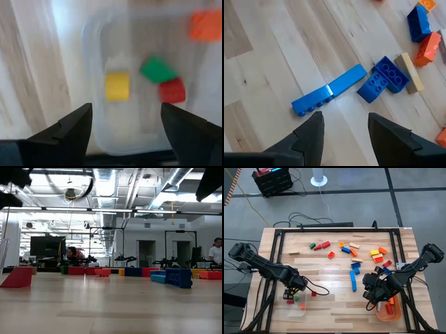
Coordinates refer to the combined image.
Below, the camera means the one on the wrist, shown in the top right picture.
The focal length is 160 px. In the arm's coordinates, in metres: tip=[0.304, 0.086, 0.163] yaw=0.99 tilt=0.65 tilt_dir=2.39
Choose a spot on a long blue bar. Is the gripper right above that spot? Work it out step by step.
Long blue bar: pixel (329, 90)
Where the gripper would land: (325, 130)
Gap right in the picture ~ 0.005 m
Gap up in the picture ~ 0.063 m
Picture right, in the arm's axes = (cos(yaw), sin(yaw)) = (cos(0.99), sin(0.99)) = (0.549, 0.836)
Picture up, in the arm's axes = (-sin(yaw), cos(yaw)) = (-0.836, 0.549)
Move = gap right * picture right + gap up * picture up = 0.005 * (0.549, 0.836) + 0.063 * (-0.836, 0.549) = (-0.050, 0.039) m
Target = tip + move = (0.304, 0.086) + (-0.050, 0.039) = (0.254, 0.125) m
Distance to move = sqrt((-0.050)**2 + 0.039**2) = 0.063 m
Lined up (within 0.02 m)? 0.063 >= 0.02, so no
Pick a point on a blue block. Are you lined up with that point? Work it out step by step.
Blue block: pixel (384, 77)
Where the gripper would land: (325, 130)
Gap right in the picture ~ 0.103 m
Gap up in the picture ~ 0.089 m
Picture right, in the arm's axes = (cos(yaw), sin(yaw)) = (cos(0.99), sin(0.99)) = (0.549, 0.836)
Picture up, in the arm's axes = (-sin(yaw), cos(yaw)) = (-0.836, 0.549)
Move = gap right * picture right + gap up * picture up = 0.103 * (0.549, 0.836) + 0.089 * (-0.836, 0.549) = (-0.018, 0.135) m
Target = tip + move = (0.304, 0.086) + (-0.018, 0.135) = (0.286, 0.221) m
Distance to move = sqrt((-0.018)**2 + 0.135**2) = 0.136 m
Lined up (within 0.02 m)? 0.136 >= 0.02, so no
